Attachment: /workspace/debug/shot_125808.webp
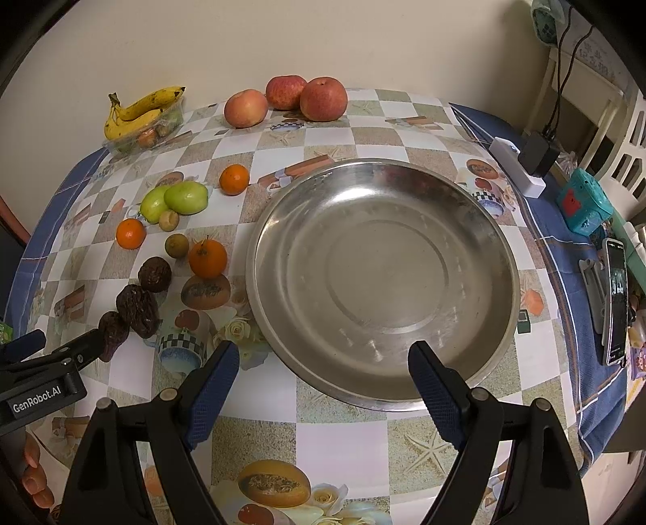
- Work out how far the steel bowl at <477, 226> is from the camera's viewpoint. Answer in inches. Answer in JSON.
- {"result_in": 8.3}
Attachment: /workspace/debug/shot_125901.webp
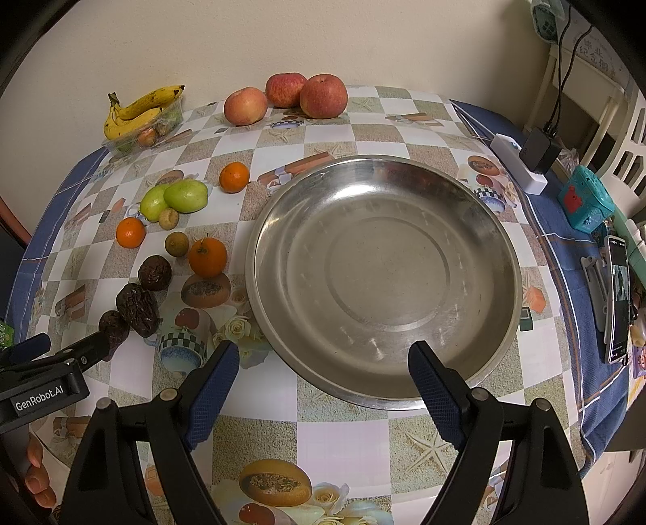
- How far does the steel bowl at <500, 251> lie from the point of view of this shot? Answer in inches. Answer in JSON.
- {"result_in": 7.3}
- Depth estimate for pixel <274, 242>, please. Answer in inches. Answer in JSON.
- {"result_in": 8.2}
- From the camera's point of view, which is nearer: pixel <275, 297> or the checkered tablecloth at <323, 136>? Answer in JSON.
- {"result": "pixel <275, 297>"}
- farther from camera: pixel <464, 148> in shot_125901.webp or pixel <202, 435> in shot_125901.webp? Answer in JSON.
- {"result": "pixel <464, 148> in shot_125901.webp"}
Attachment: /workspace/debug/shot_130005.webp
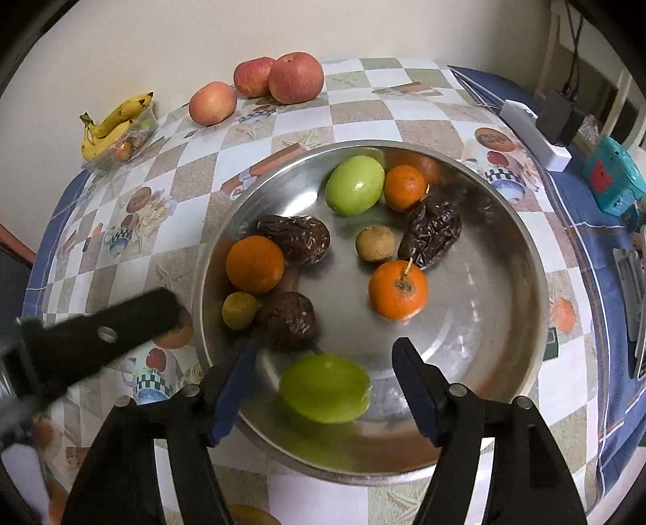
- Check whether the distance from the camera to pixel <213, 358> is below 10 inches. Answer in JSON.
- {"result": true}
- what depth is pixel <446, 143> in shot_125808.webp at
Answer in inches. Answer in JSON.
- {"result_in": 11.7}
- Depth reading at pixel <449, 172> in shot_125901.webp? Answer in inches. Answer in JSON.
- {"result_in": 10.3}
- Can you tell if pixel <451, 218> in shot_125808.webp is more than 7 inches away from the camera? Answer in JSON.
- {"result": true}
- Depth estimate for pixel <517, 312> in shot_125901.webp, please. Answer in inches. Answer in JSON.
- {"result_in": 5.9}
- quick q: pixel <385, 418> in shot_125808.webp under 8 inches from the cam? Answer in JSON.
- {"result": true}
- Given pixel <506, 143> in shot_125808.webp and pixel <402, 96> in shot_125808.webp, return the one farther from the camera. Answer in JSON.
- {"result": "pixel <402, 96> in shot_125808.webp"}
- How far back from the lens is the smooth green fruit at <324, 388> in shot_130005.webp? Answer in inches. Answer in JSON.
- {"result_in": 4.6}
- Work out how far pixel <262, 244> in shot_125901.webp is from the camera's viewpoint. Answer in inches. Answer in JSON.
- {"result_in": 7.7}
